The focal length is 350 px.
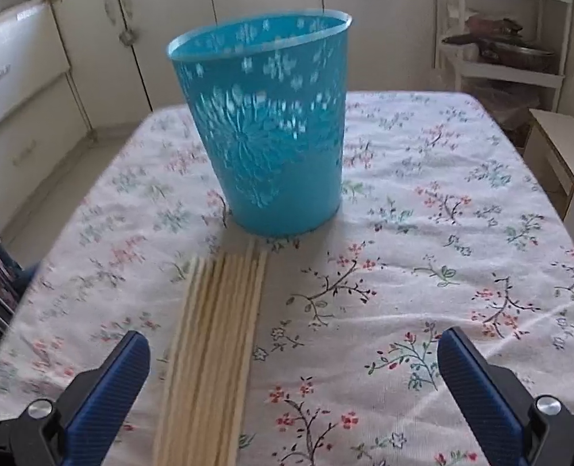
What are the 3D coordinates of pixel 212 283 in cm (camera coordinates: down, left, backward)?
(3.8, 5.7, -26.3)

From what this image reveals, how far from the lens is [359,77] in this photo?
1.120 metres

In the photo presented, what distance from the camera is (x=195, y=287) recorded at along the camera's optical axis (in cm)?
26.1

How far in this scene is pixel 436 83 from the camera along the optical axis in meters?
0.967

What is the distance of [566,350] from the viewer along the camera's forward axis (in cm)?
16.8

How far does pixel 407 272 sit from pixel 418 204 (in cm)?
7.9

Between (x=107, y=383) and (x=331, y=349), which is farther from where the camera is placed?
(x=331, y=349)

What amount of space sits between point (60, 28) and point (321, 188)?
4.876 feet

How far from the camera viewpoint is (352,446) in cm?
16.0

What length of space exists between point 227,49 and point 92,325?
0.250 metres

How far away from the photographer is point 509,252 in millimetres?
238

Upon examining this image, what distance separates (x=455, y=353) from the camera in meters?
0.092

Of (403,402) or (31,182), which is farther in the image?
(31,182)

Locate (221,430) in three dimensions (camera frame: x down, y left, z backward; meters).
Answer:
(0.113, 0.038, -0.177)

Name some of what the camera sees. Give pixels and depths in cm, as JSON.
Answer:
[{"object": "white shelf rack", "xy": [516, 76], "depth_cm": 75.6}, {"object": "blue perforated plastic bin", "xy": [272, 133], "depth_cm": 21.6}, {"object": "floral-cloth table", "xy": [438, 253], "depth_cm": 25.1}]

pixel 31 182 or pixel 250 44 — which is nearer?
pixel 250 44

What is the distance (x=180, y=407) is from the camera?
0.190 metres

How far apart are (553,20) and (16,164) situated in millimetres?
1884
